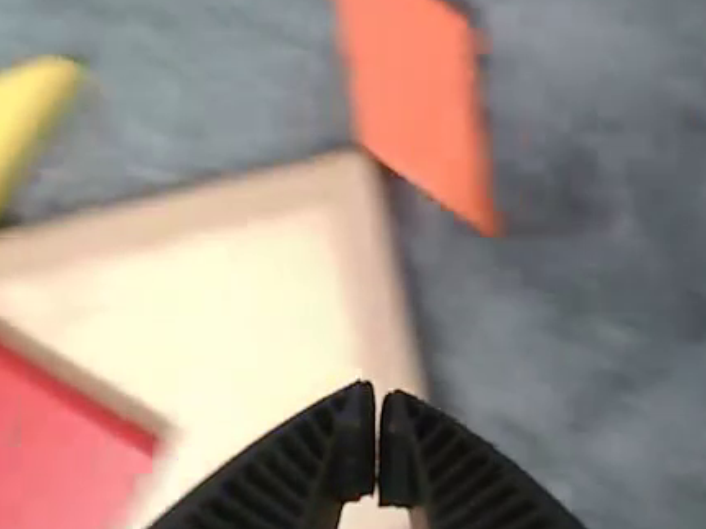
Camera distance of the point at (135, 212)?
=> Approximately 18.6 cm.
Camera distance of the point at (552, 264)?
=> Approximately 17.4 cm.
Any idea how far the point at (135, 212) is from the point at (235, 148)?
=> Approximately 2.9 cm.
